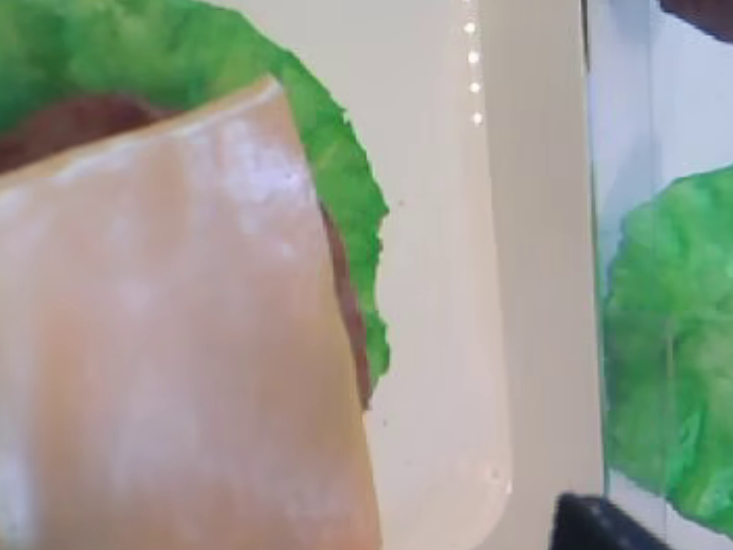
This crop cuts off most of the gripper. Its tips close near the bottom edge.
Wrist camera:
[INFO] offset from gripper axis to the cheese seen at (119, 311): 2.1 centimetres left / 2.3 centimetres up
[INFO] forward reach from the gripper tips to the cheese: 1.3 centimetres
